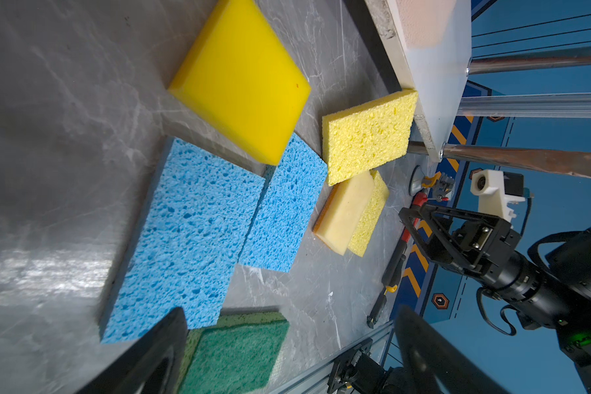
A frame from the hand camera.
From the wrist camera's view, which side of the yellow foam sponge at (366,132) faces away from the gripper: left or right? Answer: right
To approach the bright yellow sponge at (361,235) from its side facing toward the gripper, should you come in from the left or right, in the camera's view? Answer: left
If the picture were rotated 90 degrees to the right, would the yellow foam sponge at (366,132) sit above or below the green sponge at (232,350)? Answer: below
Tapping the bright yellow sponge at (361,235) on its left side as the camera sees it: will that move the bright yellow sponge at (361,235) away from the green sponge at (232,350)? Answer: yes
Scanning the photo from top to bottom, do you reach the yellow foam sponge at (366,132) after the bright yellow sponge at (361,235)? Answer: no
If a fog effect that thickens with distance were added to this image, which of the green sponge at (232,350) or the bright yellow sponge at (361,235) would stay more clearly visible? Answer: the green sponge
